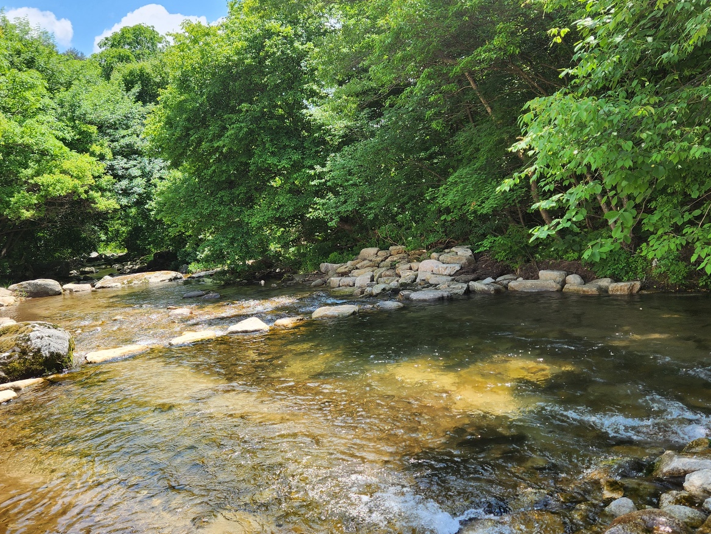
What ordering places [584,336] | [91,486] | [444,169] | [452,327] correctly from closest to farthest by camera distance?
[91,486] → [584,336] → [452,327] → [444,169]

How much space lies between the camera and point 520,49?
35.7 ft

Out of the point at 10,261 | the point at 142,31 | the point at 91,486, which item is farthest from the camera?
the point at 142,31

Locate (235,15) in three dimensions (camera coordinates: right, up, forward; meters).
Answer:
(-5.35, 11.14, 19.58)

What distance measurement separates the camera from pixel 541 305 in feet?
32.7

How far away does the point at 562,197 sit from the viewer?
15.0 ft

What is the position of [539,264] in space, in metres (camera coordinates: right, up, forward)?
(5.32, 0.08, 12.86)

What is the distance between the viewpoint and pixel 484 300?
11099mm

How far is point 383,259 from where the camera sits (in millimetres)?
17077

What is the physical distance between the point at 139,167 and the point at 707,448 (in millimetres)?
30632

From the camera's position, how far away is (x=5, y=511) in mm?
3418

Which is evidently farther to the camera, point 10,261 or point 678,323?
point 10,261

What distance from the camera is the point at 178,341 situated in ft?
28.7

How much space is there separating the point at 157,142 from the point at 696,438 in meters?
21.2

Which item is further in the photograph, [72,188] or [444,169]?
[72,188]

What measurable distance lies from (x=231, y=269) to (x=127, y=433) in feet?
51.2

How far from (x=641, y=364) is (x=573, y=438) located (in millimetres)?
2481

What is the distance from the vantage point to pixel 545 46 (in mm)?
10881

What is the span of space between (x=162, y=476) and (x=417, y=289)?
32.2 ft

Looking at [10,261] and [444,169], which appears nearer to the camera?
[444,169]

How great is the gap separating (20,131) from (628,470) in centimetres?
2407

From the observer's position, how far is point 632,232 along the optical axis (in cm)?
1181

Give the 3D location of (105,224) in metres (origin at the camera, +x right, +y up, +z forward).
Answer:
(-15.71, 2.68, 27.45)
